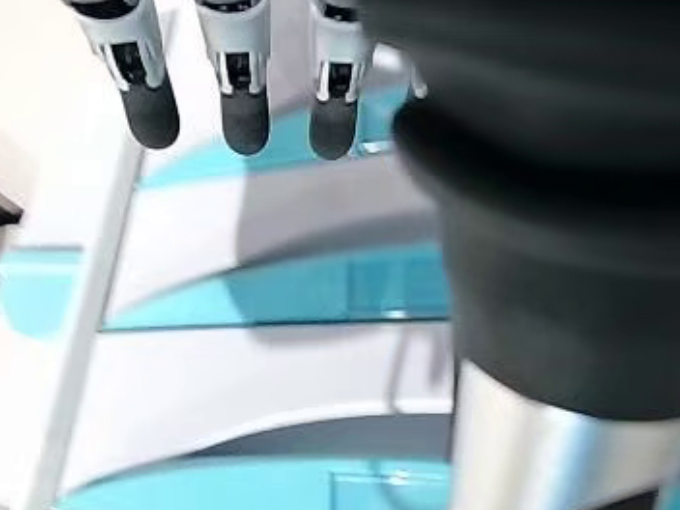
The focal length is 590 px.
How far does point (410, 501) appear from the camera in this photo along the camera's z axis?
0.785ft

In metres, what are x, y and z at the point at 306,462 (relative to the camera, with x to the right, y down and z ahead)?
(-0.016, 0.094, 0.263)

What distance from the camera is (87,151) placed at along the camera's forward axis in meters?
0.59

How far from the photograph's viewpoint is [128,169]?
45.2 cm

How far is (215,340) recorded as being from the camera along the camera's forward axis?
0.33 metres

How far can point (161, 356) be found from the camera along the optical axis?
1.102ft

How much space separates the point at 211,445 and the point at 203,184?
187 millimetres

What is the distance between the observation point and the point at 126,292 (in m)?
0.38

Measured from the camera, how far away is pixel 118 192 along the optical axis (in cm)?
44.0

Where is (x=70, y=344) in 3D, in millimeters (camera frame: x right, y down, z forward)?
(-177, 58, 370)

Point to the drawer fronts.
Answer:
(308, 298)

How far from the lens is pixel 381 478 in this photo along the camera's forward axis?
0.25m
